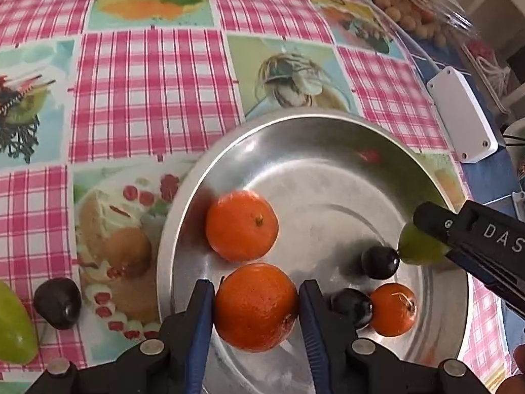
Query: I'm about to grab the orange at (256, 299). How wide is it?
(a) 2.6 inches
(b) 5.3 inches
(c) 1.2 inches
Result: (c)
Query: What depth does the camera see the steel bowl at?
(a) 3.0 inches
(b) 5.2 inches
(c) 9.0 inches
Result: (c)
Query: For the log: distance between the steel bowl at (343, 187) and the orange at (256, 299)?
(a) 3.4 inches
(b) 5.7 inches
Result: (b)
